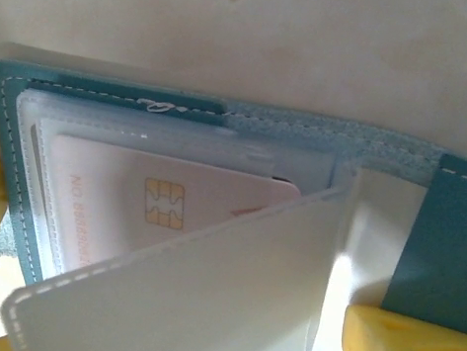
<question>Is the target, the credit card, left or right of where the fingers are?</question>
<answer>left</answer>
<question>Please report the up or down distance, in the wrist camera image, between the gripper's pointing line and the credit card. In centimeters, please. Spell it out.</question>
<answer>up three centimetres</answer>
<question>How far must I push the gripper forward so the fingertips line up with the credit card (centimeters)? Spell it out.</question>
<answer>one centimetre</answer>
